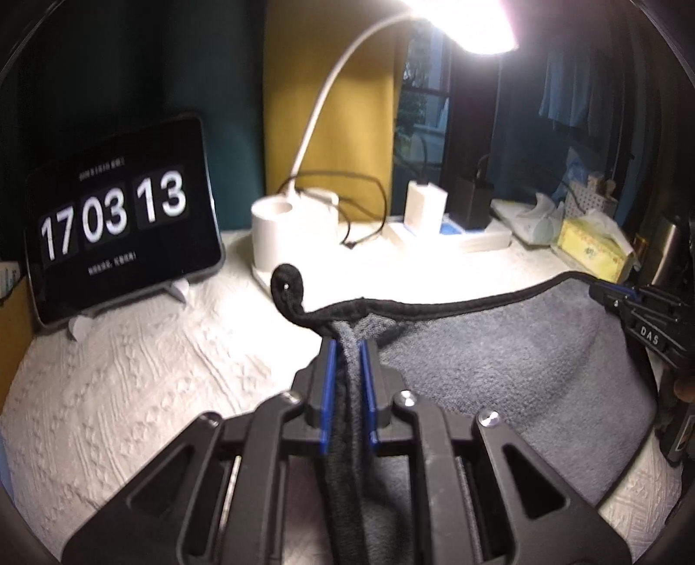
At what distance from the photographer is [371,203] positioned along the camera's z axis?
0.318m

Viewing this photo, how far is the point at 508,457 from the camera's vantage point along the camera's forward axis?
5.1 cm

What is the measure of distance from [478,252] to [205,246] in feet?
1.075

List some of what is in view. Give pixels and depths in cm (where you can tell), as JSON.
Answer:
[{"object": "lit desk lamp", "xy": [460, 21]}, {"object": "grey towel", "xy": [521, 360], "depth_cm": 13.6}]

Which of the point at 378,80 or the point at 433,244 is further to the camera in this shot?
the point at 433,244

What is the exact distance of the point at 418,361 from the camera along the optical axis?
0.128 metres

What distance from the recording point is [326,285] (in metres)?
0.249

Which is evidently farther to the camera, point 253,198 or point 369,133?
point 253,198

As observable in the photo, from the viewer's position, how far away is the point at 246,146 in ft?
0.870

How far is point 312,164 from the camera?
0.268 m

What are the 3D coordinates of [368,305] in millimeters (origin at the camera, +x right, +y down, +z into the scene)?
(12, 13, 138)

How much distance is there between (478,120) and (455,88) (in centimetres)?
7.7

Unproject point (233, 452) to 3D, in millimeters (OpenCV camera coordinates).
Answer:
(-33, 51, 62)

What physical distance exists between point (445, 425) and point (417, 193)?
256 millimetres

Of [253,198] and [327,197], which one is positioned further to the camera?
[253,198]

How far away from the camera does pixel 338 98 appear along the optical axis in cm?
22.0

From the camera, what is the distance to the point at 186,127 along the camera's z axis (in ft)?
0.701

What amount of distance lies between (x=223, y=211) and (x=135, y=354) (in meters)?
0.206
